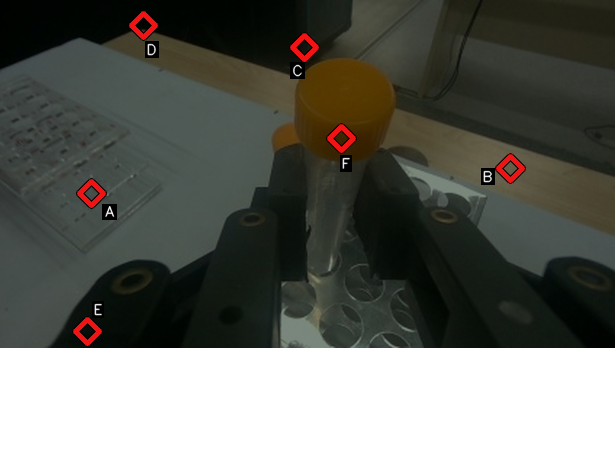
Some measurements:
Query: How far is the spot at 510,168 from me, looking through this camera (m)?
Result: 0.330 metres.
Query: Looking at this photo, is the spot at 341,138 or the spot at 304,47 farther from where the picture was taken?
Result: The spot at 304,47.
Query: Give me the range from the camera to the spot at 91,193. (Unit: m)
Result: 0.250 metres.
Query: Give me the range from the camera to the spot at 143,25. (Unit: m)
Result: 1.064 metres.
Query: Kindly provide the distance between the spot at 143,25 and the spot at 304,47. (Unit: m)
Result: 0.760 metres.
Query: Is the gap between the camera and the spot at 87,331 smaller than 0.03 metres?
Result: No.
